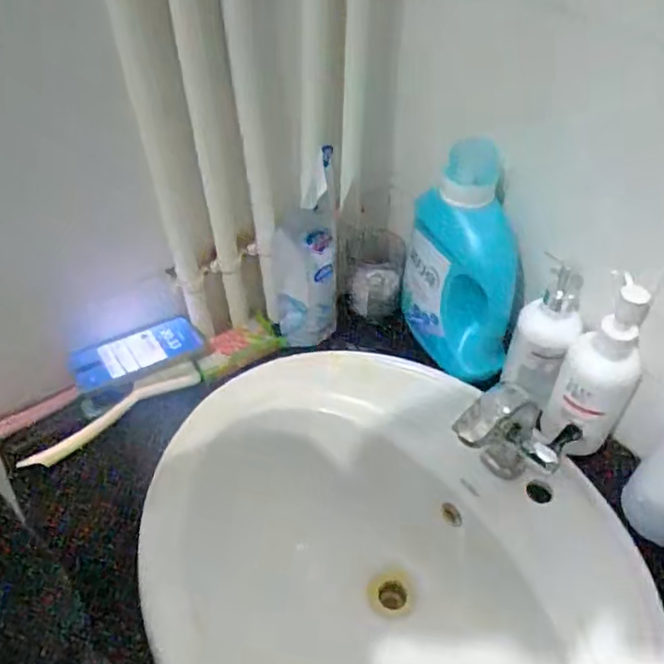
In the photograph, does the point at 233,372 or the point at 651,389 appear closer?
the point at 651,389

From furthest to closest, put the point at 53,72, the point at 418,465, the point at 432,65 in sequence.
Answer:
the point at 418,465 > the point at 53,72 > the point at 432,65

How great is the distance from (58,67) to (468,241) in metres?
0.45

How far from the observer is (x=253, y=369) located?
0.77 metres

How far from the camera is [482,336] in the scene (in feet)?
2.39

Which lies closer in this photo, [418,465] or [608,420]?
[608,420]

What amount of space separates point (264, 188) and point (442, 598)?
0.51 meters

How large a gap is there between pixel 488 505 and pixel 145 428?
0.39m

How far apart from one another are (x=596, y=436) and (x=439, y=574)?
0.23 metres

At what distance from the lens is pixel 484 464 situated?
0.68 meters

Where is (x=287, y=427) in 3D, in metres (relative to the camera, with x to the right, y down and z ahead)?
(-0.054, 0.115, 0.754)

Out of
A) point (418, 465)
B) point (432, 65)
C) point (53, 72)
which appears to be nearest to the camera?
point (432, 65)

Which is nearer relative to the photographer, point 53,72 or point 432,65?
point 432,65

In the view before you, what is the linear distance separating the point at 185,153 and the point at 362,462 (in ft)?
1.33

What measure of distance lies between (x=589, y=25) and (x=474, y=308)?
383mm

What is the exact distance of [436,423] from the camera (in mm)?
716

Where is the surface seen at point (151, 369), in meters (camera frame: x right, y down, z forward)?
(-0.215, 0.045, 0.743)

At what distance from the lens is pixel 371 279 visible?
804 mm

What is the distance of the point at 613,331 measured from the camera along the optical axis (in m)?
0.60

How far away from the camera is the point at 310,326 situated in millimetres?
818

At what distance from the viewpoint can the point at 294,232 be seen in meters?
0.72

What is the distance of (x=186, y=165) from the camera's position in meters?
0.69

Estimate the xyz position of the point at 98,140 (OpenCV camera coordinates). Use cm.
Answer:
(-24.4, -20.0, 65.1)
